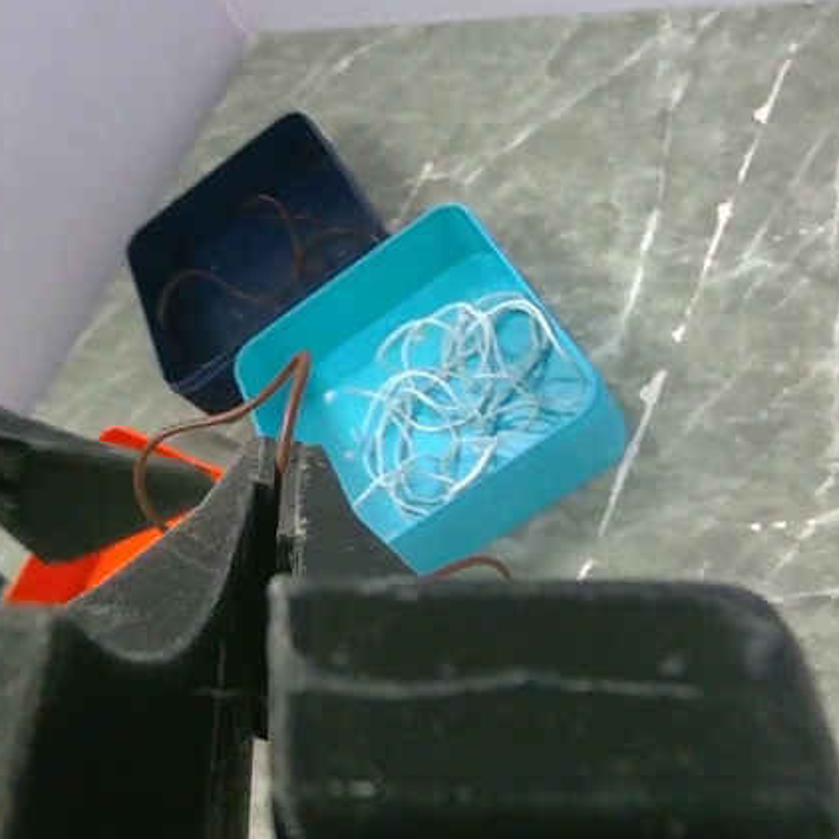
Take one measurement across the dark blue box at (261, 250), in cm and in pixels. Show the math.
Real size ≈ 20.7 cm
Edge pixels: (154, 348), (347, 174)
Apparent size = √((347 - 154)² + (348 - 174)²) = 260 px
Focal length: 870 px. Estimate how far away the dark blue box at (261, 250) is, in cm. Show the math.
Distance = focal length · real size / apparent size = 870 · 20.7 / 260 = 69.3 cm
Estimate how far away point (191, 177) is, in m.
0.809
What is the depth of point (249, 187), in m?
0.707
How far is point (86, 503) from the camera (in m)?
0.279
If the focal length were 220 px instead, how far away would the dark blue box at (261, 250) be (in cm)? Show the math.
Distance = focal length · real size / apparent size = 220 · 20.7 / 260 = 17.5 cm
